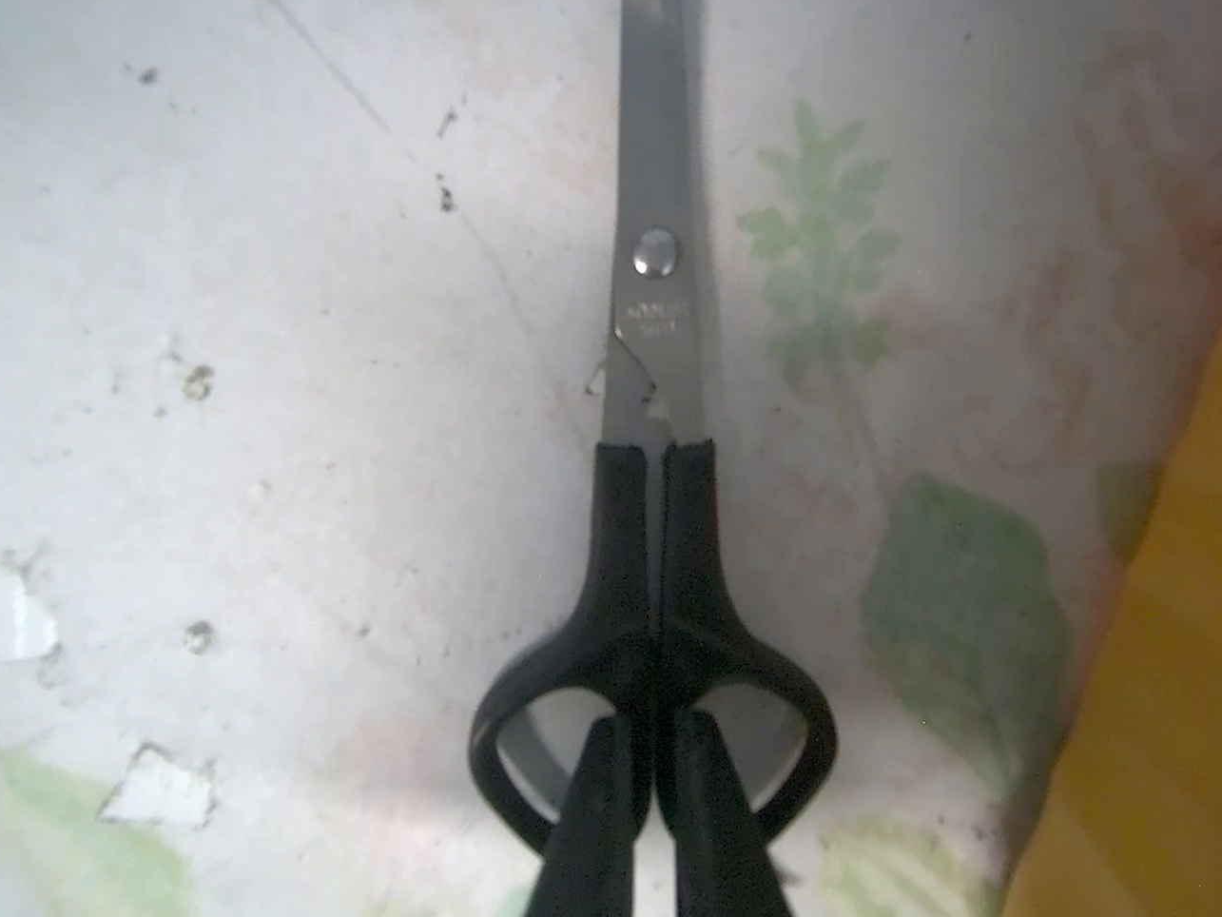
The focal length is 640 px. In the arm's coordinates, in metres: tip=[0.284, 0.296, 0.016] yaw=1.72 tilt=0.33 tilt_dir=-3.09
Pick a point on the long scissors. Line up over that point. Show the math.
Long scissors: pixel (650, 645)
Spot straight below the gripper: (638, 719)
Gap right in the picture ≈ 0.001 m
Gap up in the picture ≈ 0.015 m
Picture right, in the arm's axes = (cos(yaw), sin(yaw)) = (cos(1.72), sin(1.72)) = (-0.149, 0.989)
Picture up, in the arm's axes = (-sin(yaw), cos(yaw)) = (-0.989, -0.149)
Move = gap right × picture right + gap up × picture up = 0.001 × (-0.149, 0.989) + 0.015 × (-0.989, -0.149) = (-0.015, -0.001) m
New position = tip + move = (0.284, 0.296) + (-0.015, -0.001) = (0.269, 0.295) m
Distance to move = √((-0.015)² + (-0.001)²) = 0.015 m
Lined up to begin with (within 0.02 m)? 0.015 < 0.02, so yes
